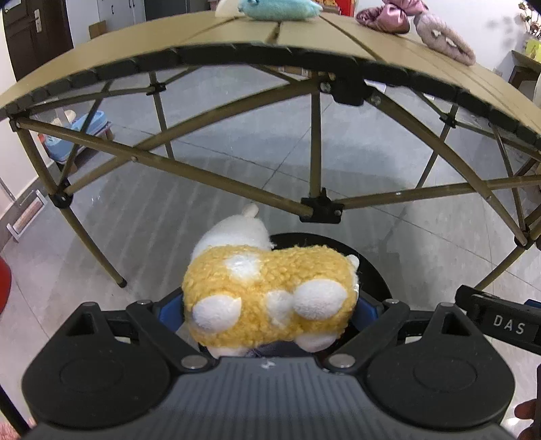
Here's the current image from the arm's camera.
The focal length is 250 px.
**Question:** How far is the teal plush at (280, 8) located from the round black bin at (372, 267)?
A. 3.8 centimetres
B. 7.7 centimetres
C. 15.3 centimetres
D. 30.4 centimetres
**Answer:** D.

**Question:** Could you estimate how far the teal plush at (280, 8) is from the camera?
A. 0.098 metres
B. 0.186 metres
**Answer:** B.

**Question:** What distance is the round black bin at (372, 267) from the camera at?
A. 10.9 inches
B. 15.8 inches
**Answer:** A.

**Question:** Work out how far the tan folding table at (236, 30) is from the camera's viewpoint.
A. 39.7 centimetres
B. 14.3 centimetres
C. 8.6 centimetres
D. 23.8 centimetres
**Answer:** B.

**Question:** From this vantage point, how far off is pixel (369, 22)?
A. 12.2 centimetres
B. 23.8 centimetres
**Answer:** B.

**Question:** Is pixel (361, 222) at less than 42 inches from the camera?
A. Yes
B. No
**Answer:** A.

